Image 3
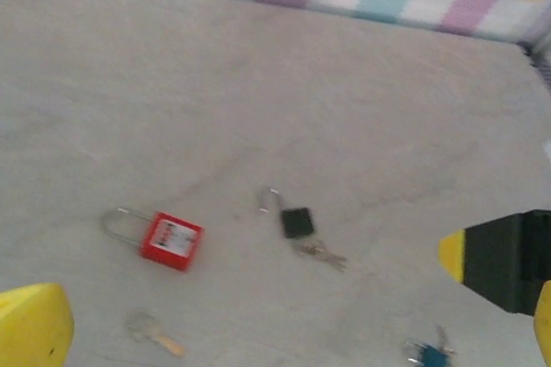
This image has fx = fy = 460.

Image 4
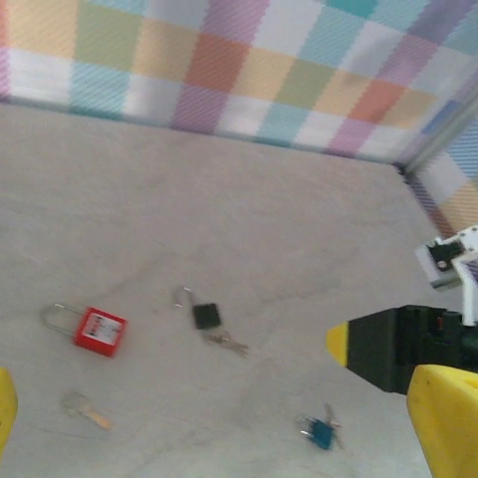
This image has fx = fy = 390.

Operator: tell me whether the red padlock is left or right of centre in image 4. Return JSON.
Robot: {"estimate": "left"}
